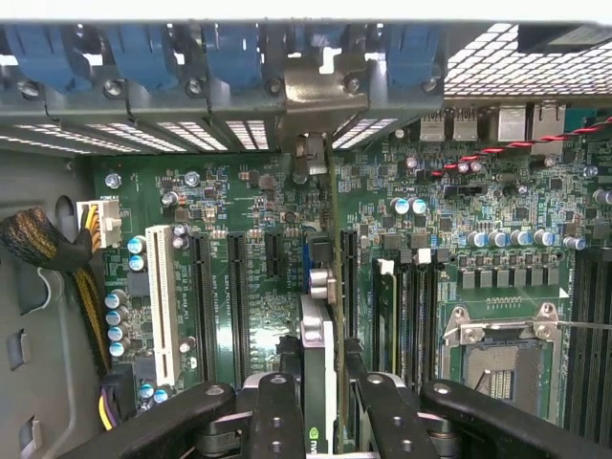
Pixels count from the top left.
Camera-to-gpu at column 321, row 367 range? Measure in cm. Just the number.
13.4

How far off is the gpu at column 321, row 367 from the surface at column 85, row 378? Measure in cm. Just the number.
14.1

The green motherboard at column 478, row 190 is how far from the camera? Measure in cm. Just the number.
20.8

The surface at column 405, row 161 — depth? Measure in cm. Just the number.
20.7

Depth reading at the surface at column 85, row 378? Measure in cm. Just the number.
19.8

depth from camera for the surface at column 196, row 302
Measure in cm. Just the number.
21.1

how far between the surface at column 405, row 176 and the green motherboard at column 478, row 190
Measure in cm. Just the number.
4.1

